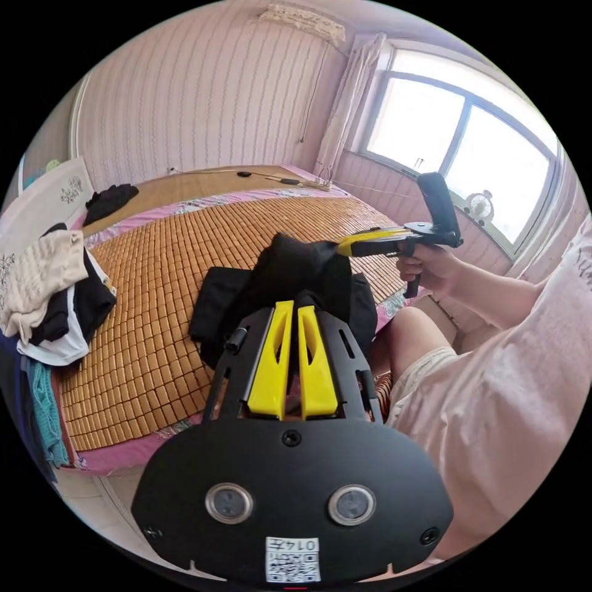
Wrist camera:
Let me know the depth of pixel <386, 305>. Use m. The z-distance from the camera to pixel <386, 305> is 0.558 meters.
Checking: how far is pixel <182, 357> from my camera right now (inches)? From where the picture was taken, pixel <182, 357> is about 12.6 inches away.
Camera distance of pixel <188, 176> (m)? The distance between the lens and pixel <188, 176> is 1.129 meters.
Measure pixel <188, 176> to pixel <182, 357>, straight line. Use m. The actual distance between pixel <188, 176> and pixel <182, 357> is close to 1.670 meters.
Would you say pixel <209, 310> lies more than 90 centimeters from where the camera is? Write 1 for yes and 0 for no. 0
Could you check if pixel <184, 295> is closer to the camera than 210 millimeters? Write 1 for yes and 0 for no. 0
